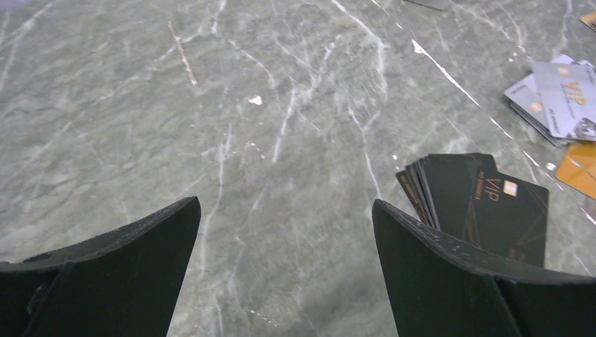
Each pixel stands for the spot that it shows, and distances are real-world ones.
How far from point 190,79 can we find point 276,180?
0.470ft

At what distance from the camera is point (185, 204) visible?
0.132 metres

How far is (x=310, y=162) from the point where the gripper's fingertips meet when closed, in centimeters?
11.1

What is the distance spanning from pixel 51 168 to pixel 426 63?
36.2 cm

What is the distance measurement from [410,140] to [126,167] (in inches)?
9.68

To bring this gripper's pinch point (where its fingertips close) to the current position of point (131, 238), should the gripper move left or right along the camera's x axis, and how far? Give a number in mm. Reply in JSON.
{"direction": "left", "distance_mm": 44}

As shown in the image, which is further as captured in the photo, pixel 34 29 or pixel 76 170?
pixel 34 29

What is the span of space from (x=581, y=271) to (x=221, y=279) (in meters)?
0.254

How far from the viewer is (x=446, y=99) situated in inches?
11.15

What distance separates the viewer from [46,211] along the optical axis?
0.241 metres

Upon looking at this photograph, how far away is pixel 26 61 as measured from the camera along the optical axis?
31.9cm

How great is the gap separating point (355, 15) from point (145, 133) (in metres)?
0.257

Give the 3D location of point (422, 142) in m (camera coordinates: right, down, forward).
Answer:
(0.109, -0.025, 0.263)

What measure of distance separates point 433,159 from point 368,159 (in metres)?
0.052

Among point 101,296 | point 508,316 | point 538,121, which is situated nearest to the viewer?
point 508,316

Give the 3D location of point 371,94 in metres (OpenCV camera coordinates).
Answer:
(0.070, -0.072, 0.288)

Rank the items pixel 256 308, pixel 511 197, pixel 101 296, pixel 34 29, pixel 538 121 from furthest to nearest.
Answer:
pixel 34 29 > pixel 538 121 > pixel 511 197 > pixel 256 308 > pixel 101 296

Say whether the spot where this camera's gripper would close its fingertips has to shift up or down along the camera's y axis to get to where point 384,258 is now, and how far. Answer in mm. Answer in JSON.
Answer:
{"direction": "down", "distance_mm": 21}

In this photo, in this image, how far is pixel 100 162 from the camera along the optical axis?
26.1 cm

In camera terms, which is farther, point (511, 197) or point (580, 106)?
point (580, 106)

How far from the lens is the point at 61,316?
64 mm

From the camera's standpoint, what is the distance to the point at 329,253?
22.1 centimetres

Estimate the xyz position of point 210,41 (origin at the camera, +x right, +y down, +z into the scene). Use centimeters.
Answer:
(-9.4, -13.9, 32.6)

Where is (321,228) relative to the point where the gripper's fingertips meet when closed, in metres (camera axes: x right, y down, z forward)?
(0.024, 0.027, 0.081)

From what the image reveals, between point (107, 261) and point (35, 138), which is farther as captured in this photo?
point (35, 138)

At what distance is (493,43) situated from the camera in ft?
1.033

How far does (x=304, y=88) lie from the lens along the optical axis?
0.293 m
